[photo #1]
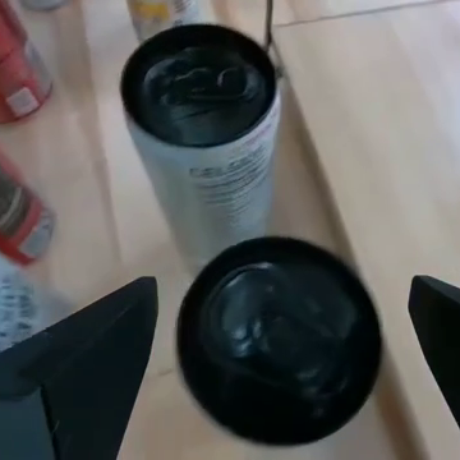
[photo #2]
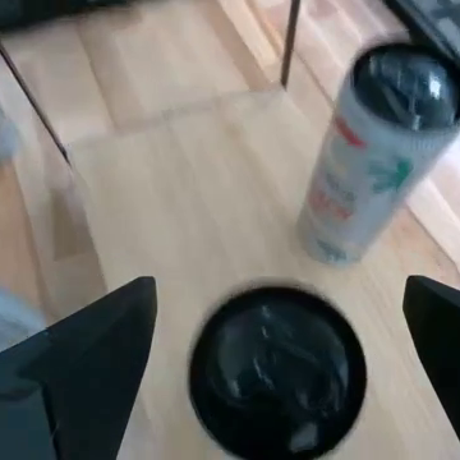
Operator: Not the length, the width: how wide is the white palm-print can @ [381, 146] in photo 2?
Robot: I'd estimate 0.050m.
